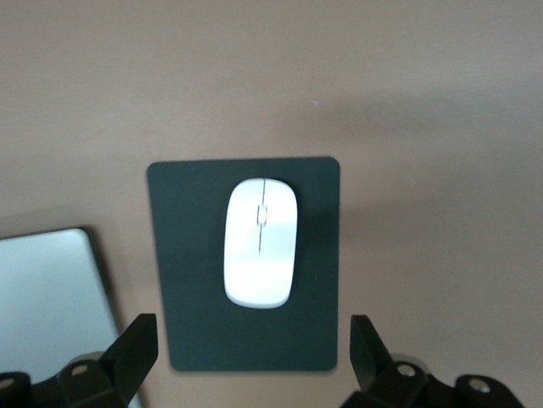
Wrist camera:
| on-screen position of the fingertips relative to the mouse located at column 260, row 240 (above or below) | below |
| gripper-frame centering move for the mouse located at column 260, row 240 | left by 0.001 m, then up by 0.026 m |
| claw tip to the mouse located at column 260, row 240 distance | 0.110 m |
